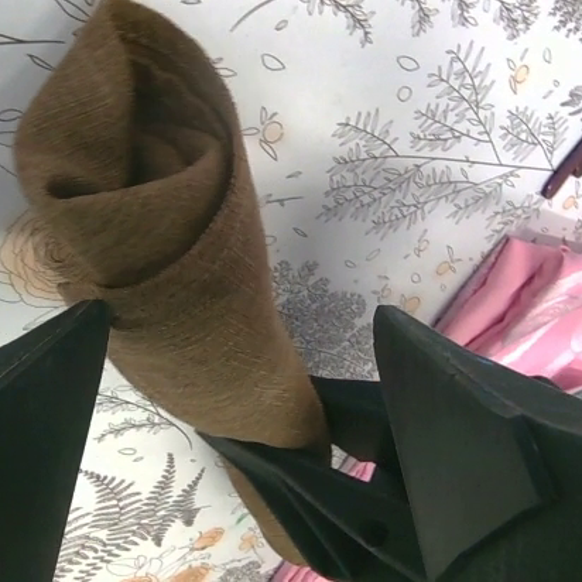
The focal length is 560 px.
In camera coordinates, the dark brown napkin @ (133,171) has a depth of 0.151 m.
